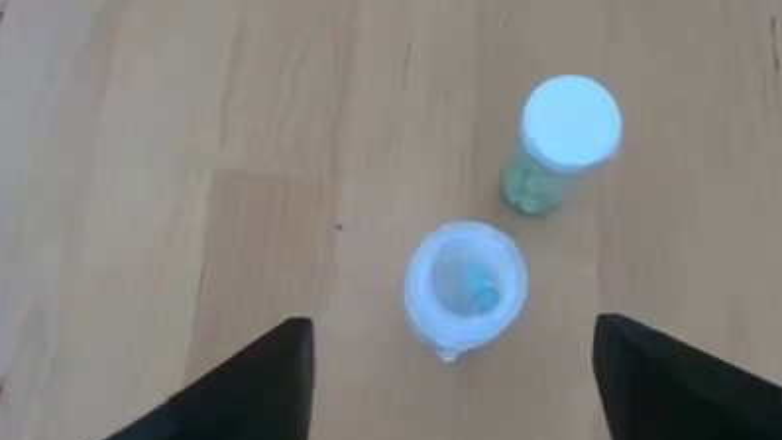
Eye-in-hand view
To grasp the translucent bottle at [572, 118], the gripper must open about 2.3 cm.
